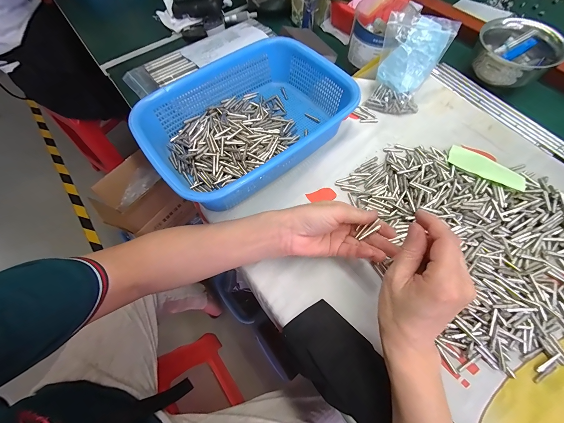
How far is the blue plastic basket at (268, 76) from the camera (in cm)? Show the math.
Edge pixels: (159, 175), (330, 62)
Actual size: about 30.3 cm
Apparent size = sqrt((330 - 159)^2 + (175 - 62)^2) = 205 px
Focal length: about 250 px
Depth = focal length * actual size / apparent size = 250 * 30.3 / 205 = 37.0 cm
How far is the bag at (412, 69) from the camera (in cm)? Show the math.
Edge pixels: (426, 15), (398, 115)
Actual size: about 16.2 cm
Apparent size = sqrt((426 - 398)^2 + (115 - 15)^2) = 104 px
Depth = focal length * actual size / apparent size = 250 * 16.2 / 104 = 38.9 cm
